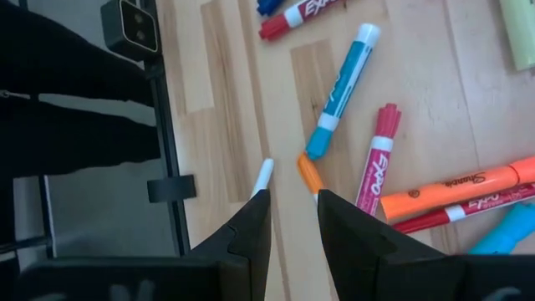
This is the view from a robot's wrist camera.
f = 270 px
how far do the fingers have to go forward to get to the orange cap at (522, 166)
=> ~8.2cm.
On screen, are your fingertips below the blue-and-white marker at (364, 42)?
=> Yes.
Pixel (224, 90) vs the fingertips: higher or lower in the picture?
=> Higher.
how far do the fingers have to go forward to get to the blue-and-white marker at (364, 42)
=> ~14.4cm.
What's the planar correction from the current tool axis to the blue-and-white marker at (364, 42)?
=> 6.8cm right / 6.2cm up.
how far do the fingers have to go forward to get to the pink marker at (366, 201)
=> ~9.9cm.
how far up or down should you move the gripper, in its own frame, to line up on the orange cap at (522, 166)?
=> 2.2cm down.
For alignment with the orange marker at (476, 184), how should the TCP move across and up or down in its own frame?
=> 14.3cm right / 3.6cm down.
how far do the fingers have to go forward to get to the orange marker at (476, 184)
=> ~8.2cm.
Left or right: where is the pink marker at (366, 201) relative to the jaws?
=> Right.
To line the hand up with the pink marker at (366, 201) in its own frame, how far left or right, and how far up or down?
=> 7.0cm right / 6.0cm down.
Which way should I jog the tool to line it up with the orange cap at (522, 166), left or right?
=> Right.
